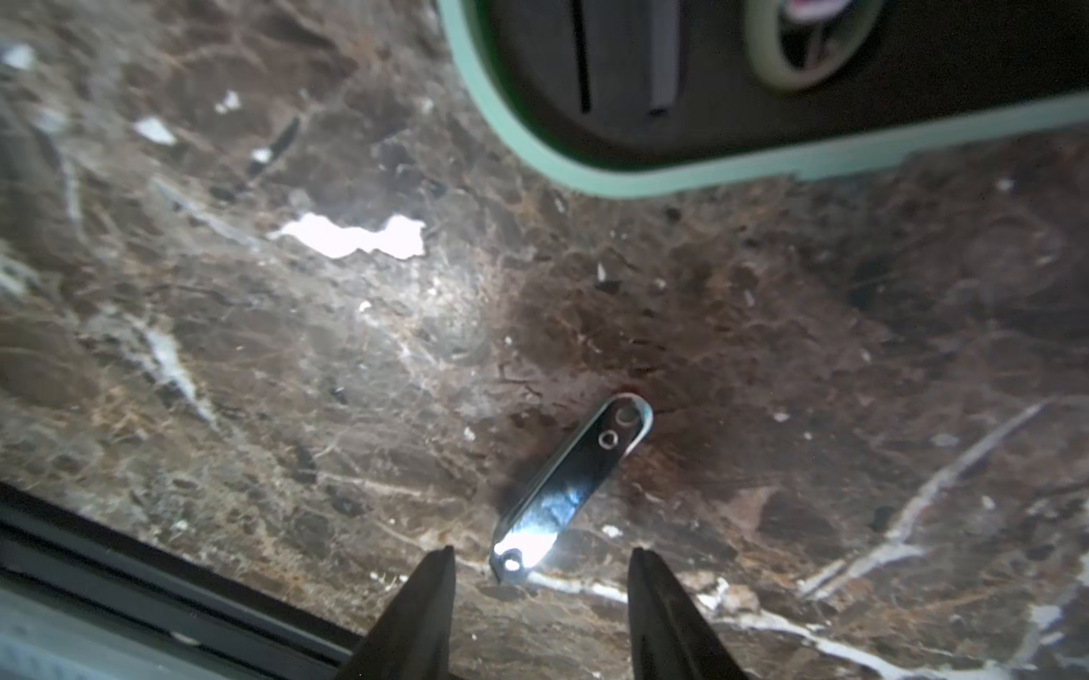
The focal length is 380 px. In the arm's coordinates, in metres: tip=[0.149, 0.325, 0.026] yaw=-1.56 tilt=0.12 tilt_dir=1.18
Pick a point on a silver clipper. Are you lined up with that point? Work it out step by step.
Silver clipper: at (575, 481)
Going straight down, the gripper lands at: (544, 550)
Offset right in the picture: about 0.007 m
Offset up in the picture: about 0.019 m
Picture right, in the arm's axes = (cos(yaw), sin(yaw)) = (cos(-1.56), sin(-1.56)) = (0.011, -1.000)
Picture up, in the arm's axes = (-sin(yaw), cos(yaw)) = (1.000, 0.011)
Move = offset right * picture right + offset up * picture up = 0.007 * (0.011, -1.000) + 0.019 * (1.000, 0.011) = (0.019, -0.007) m
New position = tip + move = (0.149, 0.325) + (0.019, -0.007) = (0.168, 0.318) m
Distance to move = sqrt(0.019^2 + (-0.007)^2) = 0.02025 m
Lined up (within 0.02 m)? 0.02025 >= 0.02, so no
